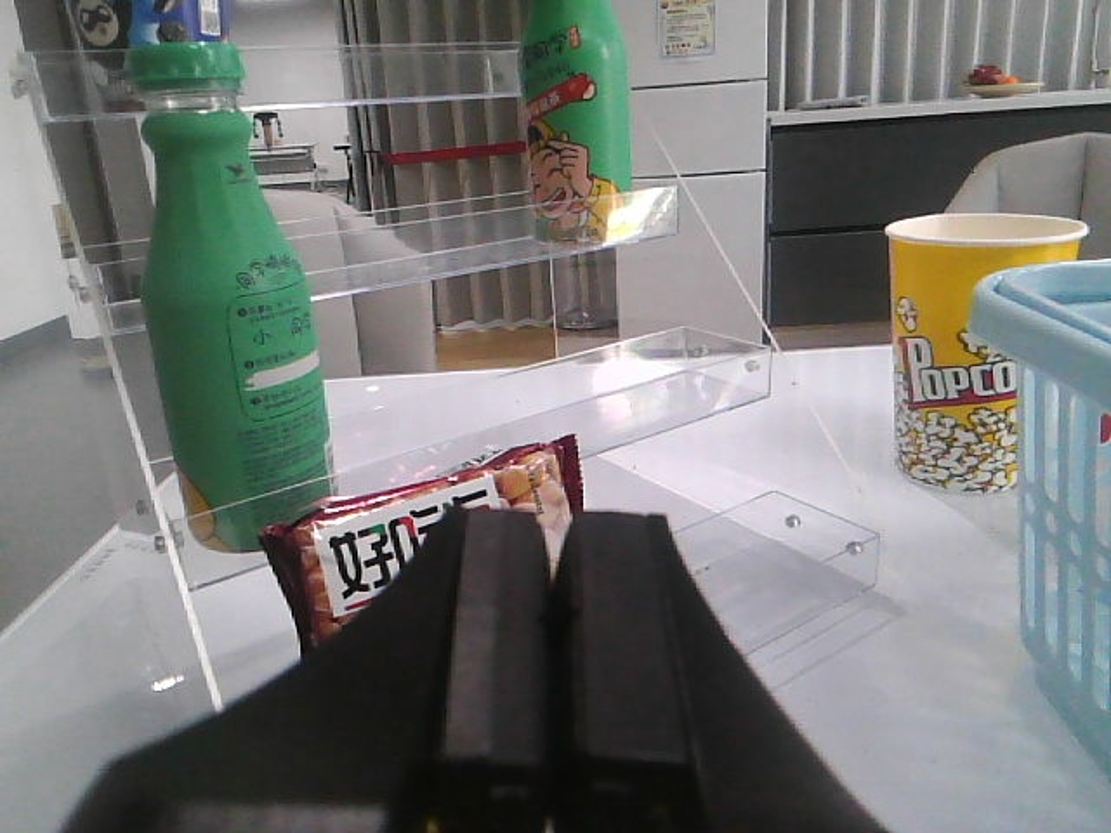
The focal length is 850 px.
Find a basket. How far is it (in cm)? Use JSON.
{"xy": [1038, 313], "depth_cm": 32.3}
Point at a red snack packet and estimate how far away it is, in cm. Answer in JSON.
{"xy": [337, 556], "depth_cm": 32.8}
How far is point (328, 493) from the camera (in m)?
0.360
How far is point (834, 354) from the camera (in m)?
0.891
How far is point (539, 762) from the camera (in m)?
0.071
